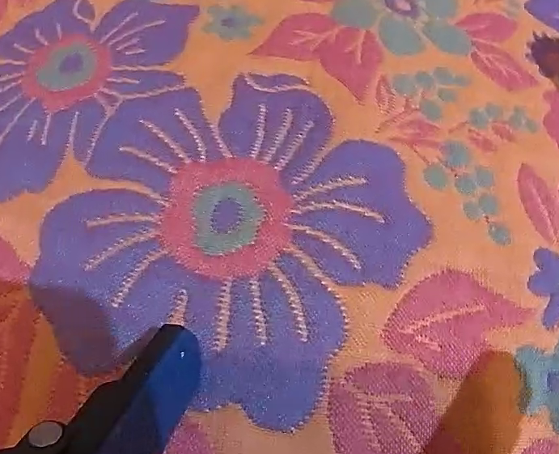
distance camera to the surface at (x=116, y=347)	121 millimetres
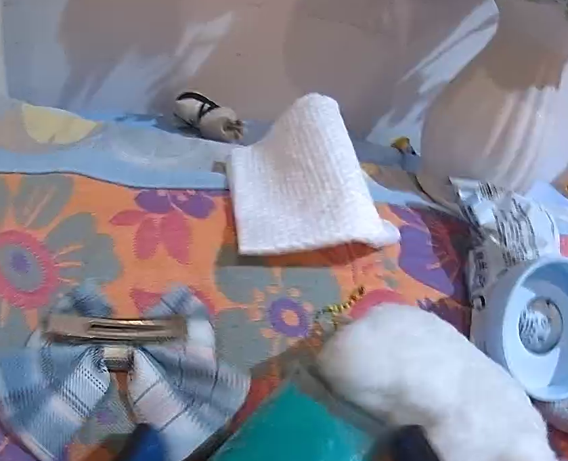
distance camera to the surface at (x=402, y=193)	279 millimetres
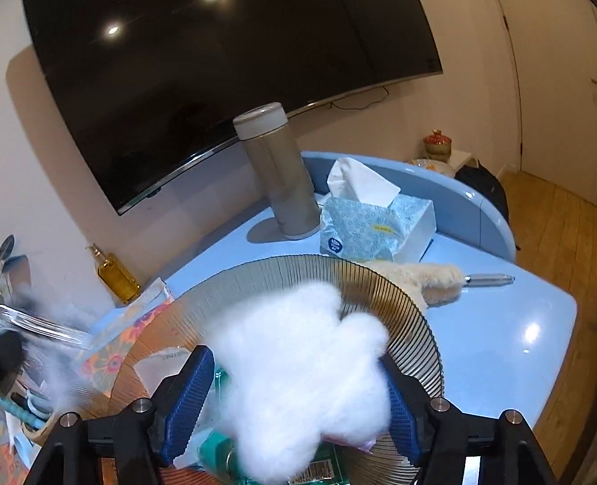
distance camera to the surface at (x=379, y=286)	234 millimetres
